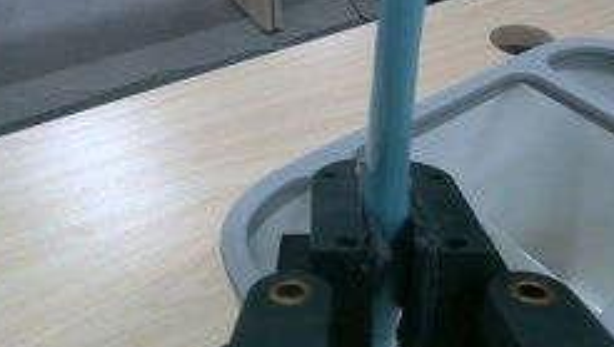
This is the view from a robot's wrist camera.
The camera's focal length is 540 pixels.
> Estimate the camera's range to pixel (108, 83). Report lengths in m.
roughly 1.634 m
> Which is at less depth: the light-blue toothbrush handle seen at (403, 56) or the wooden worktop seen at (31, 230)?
the light-blue toothbrush handle
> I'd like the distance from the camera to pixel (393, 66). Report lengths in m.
roughly 0.082 m
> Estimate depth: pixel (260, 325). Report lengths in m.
roughly 0.065 m
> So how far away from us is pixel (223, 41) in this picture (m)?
roughly 1.787 m
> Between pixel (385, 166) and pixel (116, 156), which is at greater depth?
pixel (116, 156)
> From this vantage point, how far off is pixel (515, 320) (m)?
roughly 0.064 m
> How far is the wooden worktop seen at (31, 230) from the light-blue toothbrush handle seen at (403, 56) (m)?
roughly 0.256 m
